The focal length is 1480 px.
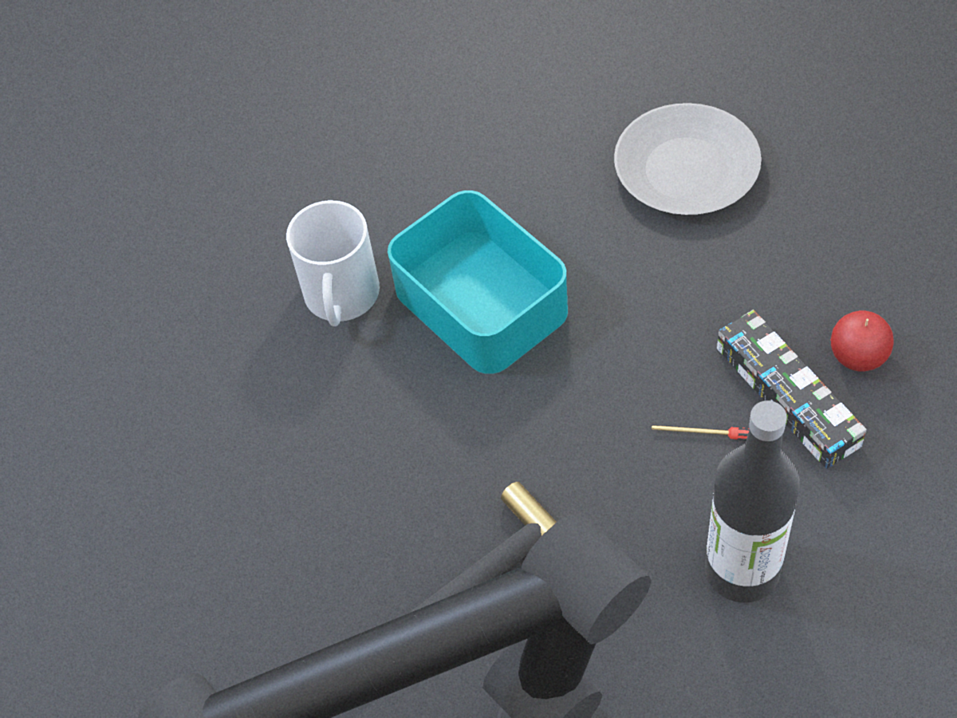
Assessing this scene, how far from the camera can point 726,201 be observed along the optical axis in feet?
5.713

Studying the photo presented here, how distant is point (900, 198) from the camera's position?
175.1 centimetres

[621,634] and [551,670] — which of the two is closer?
[551,670]

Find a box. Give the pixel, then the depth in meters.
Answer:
(791,388), 1.575 meters

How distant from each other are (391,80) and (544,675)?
0.925 m

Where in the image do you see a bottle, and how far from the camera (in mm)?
(752, 510), 1329 mm

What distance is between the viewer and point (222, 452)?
1.629m

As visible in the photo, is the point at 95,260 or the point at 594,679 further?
the point at 95,260

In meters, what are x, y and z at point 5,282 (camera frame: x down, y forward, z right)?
(-0.093, 1.783, -0.569)

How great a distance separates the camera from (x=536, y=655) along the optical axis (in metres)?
1.257

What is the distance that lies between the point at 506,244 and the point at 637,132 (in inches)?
9.14

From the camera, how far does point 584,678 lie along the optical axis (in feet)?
4.287

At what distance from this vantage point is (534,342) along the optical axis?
5.479 ft

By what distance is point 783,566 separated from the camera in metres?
1.505

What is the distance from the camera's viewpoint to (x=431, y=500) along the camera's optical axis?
1.577 metres

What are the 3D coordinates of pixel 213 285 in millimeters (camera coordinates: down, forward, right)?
(-88, 1757, -315)

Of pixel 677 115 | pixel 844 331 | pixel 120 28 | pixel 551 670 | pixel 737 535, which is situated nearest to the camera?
pixel 551 670

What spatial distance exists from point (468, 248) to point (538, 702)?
64.0 centimetres

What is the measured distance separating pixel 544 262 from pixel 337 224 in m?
0.242
